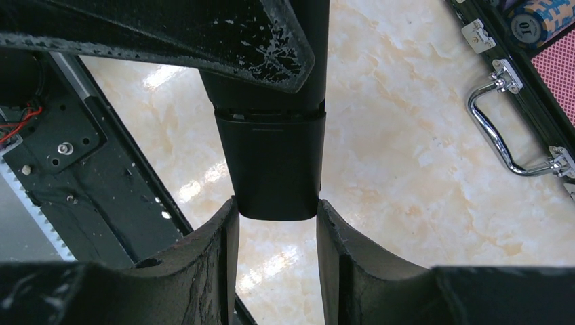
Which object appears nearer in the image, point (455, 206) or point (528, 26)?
point (528, 26)

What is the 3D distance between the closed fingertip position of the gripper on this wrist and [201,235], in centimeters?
5.9

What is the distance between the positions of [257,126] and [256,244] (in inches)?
9.19

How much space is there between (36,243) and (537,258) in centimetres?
53.6

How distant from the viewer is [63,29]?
0.199ft

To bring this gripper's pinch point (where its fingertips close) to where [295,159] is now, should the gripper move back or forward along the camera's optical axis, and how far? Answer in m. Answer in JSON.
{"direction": "back", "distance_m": 0.034}

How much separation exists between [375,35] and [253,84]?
241 millimetres

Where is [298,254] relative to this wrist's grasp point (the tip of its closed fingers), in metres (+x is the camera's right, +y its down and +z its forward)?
(0.015, 0.075, 0.164)

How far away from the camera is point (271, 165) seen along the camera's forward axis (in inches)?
4.60

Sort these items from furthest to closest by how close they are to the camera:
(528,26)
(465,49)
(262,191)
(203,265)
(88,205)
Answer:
(88,205)
(465,49)
(528,26)
(262,191)
(203,265)

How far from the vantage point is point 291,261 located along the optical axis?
314 millimetres

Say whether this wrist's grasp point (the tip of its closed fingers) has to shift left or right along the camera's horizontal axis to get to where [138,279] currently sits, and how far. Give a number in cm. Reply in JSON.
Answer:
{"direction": "left", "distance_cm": 1.8}

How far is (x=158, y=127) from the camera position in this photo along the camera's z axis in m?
0.303

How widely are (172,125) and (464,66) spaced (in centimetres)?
30.0

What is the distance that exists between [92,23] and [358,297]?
0.081 meters

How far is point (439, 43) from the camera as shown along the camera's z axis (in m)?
0.285

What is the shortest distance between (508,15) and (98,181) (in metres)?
0.422

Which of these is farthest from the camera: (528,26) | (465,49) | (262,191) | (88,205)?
(88,205)

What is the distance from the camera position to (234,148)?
112mm

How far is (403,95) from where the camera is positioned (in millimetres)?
292

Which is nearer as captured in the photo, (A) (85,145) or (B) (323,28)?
(B) (323,28)

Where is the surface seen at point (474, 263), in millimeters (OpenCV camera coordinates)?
(198, 105, 308)

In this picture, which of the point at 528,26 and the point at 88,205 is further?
the point at 88,205

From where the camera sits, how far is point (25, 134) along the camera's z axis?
0.975ft

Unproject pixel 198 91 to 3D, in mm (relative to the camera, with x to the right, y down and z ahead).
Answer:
(-91, -74, 298)

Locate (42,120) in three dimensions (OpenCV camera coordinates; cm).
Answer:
(-25.0, -4.5, 29.5)

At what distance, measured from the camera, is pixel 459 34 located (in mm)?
284
